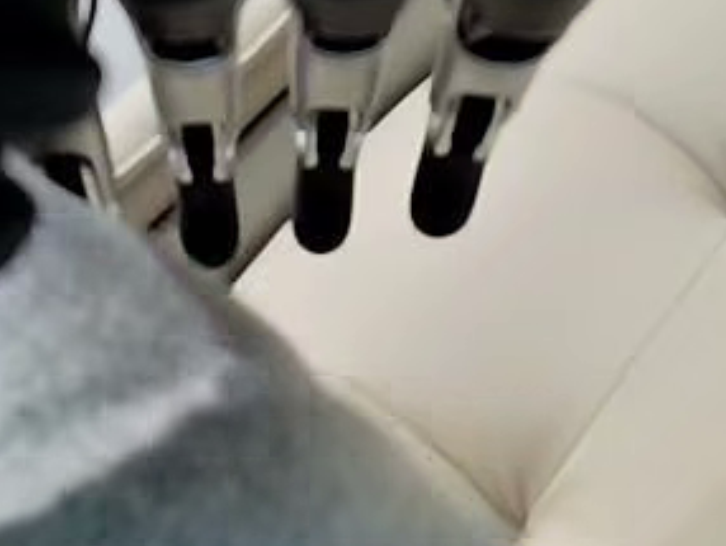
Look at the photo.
Taking depth into account, the spot at pixel 478,21 and the spot at pixel 156,392 are 7 cm apart.
distance from the spot at pixel 41,224 to the spot at pixel 95,468 is roughly 3 cm
Looking through the camera, the spot at pixel 143,341 is about 9 cm away.
